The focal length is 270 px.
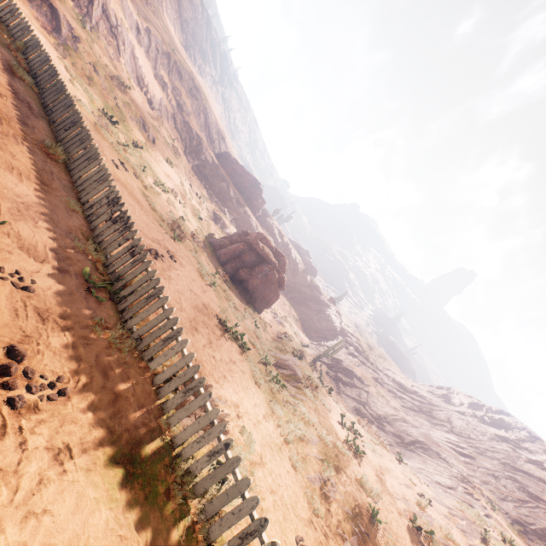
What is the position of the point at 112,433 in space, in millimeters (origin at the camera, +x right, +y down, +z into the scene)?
(-2049, 2049, 3479)

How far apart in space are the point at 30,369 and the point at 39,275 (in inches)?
68.4

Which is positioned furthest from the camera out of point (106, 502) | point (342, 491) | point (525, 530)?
point (525, 530)

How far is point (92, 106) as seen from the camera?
16125 millimetres

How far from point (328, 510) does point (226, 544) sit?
5.69 meters

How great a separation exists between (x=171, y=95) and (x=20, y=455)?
49689 mm

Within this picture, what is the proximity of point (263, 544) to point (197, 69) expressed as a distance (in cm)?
8270

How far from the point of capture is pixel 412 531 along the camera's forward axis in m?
9.39

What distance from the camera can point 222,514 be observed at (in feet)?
12.9

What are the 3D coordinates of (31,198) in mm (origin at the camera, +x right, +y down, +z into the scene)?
(-4652, -1441, 5270)

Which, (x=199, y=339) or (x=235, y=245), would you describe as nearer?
(x=199, y=339)

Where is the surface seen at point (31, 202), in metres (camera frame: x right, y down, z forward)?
(-4.59, -1.34, 5.18)

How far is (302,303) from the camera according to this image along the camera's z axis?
53.9 meters

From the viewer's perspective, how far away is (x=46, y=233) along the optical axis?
16.3 feet

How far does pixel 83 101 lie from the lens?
582 inches

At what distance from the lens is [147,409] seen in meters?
4.18

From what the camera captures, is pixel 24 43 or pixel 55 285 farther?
pixel 24 43

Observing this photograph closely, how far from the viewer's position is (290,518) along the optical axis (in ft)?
19.7

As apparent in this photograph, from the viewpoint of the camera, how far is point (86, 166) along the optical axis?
7.59m

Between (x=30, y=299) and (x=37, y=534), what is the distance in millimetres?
2739

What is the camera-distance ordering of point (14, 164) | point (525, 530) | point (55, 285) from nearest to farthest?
point (55, 285) → point (14, 164) → point (525, 530)

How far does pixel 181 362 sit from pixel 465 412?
58.8 meters
